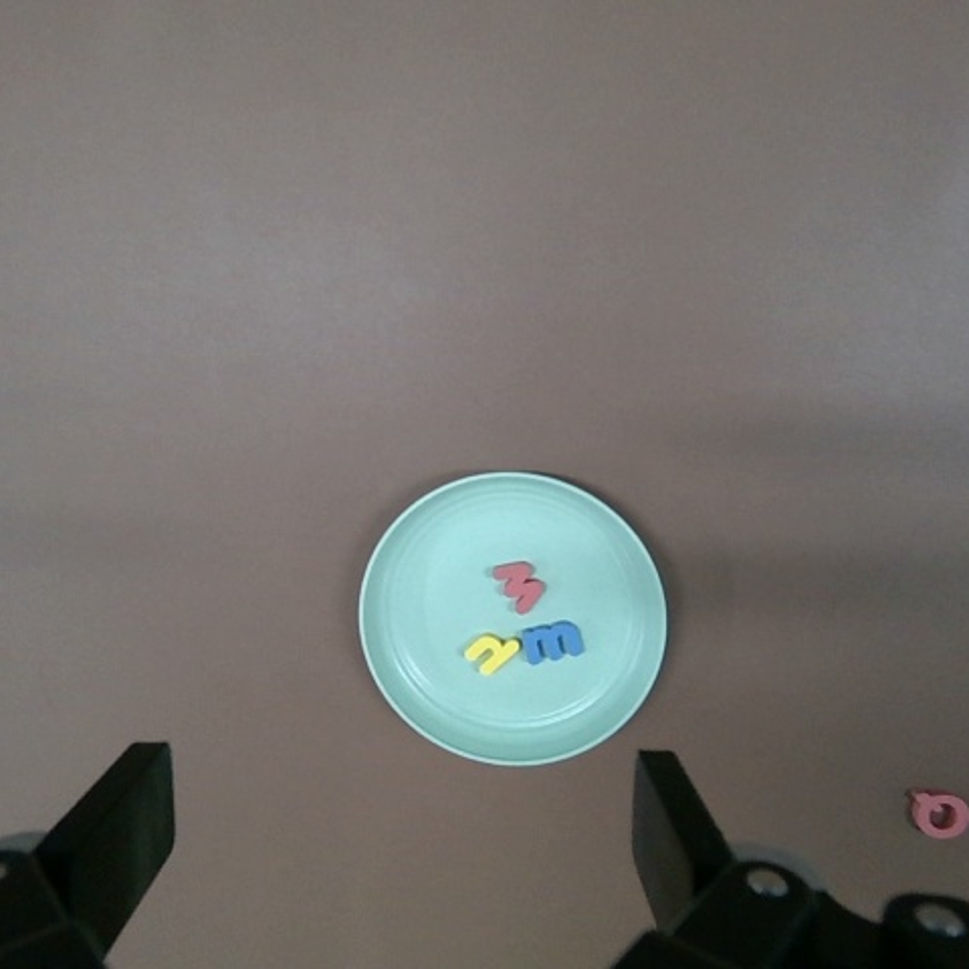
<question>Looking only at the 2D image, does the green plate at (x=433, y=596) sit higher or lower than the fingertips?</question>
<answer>Higher</answer>
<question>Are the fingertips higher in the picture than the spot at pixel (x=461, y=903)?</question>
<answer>Yes</answer>
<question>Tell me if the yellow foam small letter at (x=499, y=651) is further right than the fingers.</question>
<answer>Yes</answer>
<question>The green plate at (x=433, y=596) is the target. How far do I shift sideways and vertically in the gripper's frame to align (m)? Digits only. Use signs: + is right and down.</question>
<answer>-0.005, 0.040</answer>
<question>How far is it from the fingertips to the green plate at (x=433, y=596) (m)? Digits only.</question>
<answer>0.370</answer>
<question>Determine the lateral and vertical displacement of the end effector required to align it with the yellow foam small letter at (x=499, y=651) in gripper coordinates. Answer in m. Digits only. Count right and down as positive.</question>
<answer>0.040, 0.076</answer>
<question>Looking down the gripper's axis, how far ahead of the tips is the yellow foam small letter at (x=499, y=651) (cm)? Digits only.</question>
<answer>35.9</answer>
